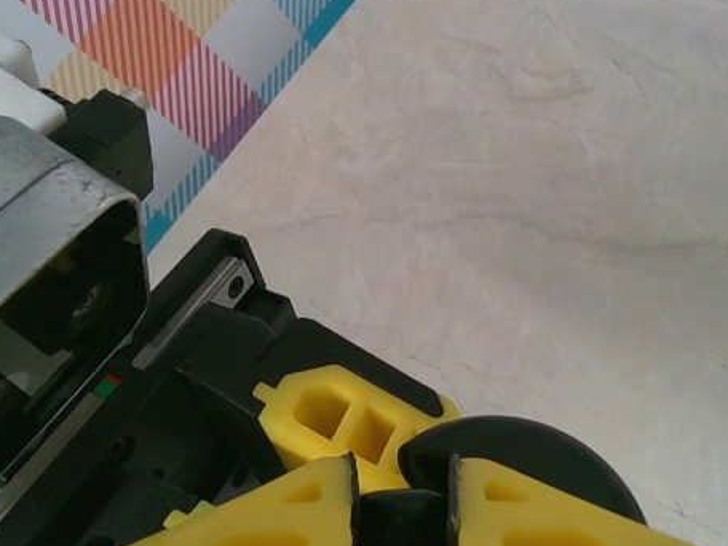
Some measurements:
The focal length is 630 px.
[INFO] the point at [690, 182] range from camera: 381 mm
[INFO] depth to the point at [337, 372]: 135 mm
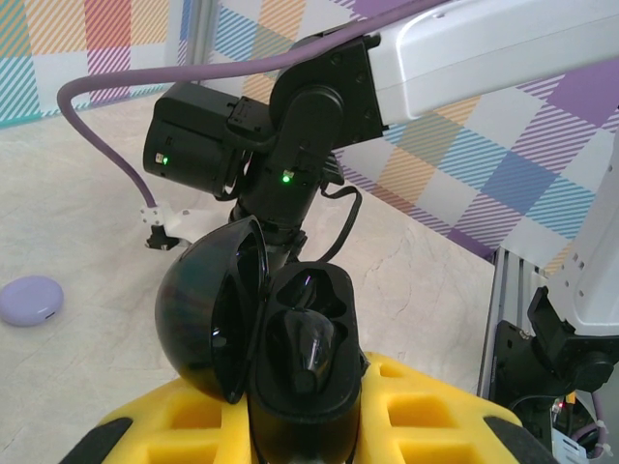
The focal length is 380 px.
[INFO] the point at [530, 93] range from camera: 593 mm
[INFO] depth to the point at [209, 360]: 65 mm
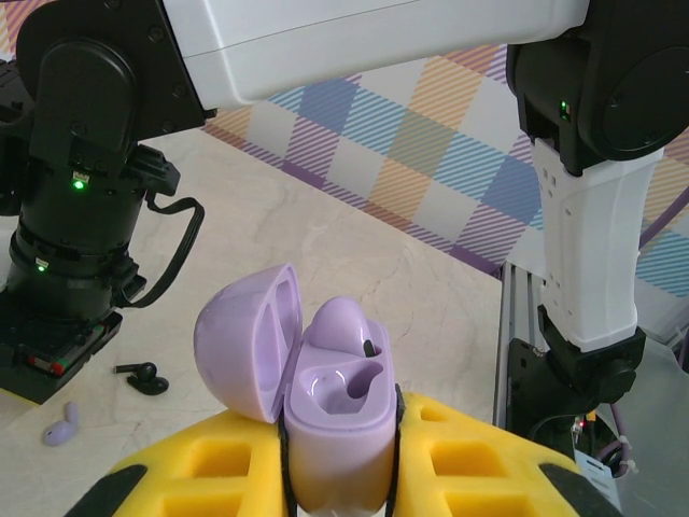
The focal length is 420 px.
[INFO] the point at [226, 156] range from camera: 699 mm
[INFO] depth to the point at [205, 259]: 486 mm
